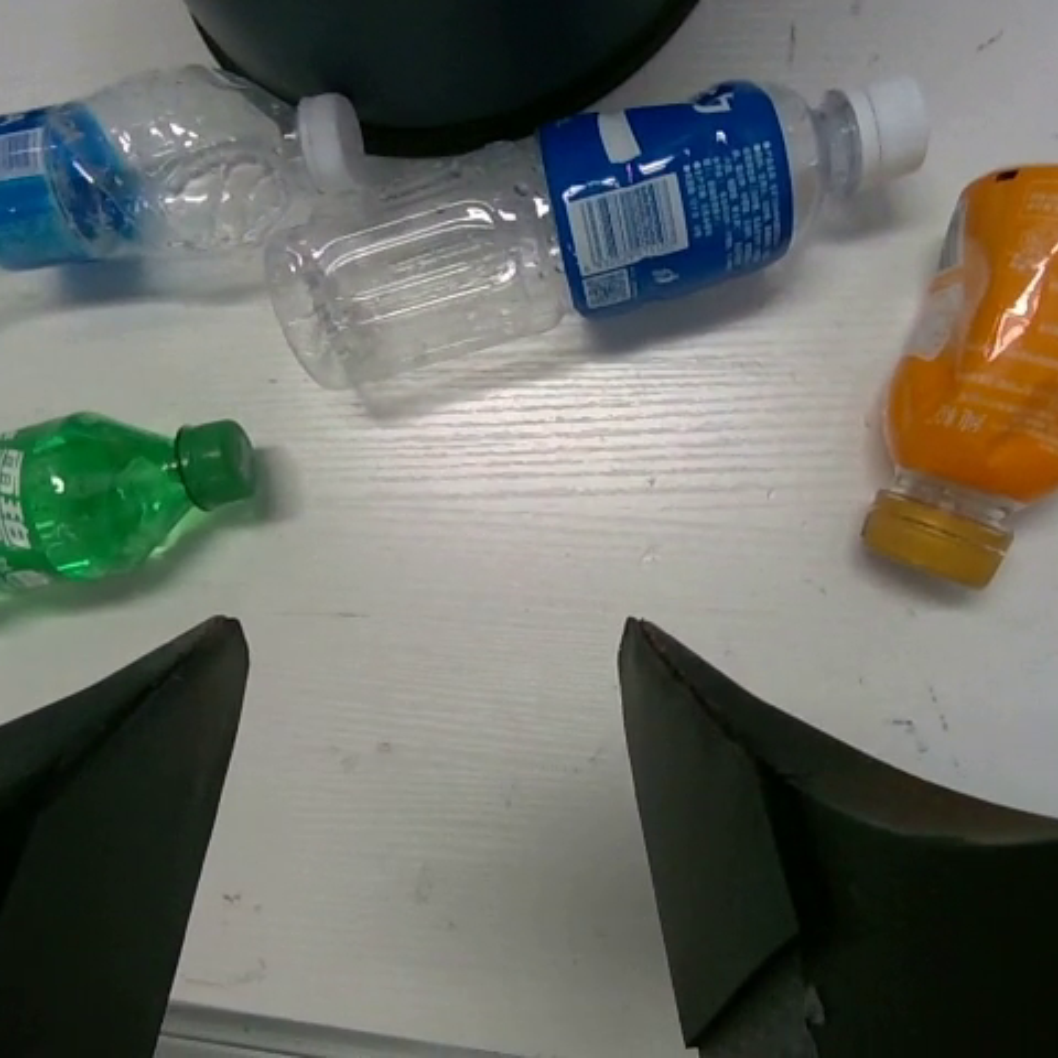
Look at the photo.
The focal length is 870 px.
1. If this photo were flipped top to bottom, would the blue-labelled bottle seen at (616, 210) appear to the right or left of the orange bottle seen at (1037, 329)?
a) right
b) left
b)
2. Exchanging the blue-labelled bottle seen at (616, 210) with the orange bottle seen at (1037, 329), does the orange bottle seen at (1037, 329) travel toward the image's left or right side?
a) right
b) left
b)
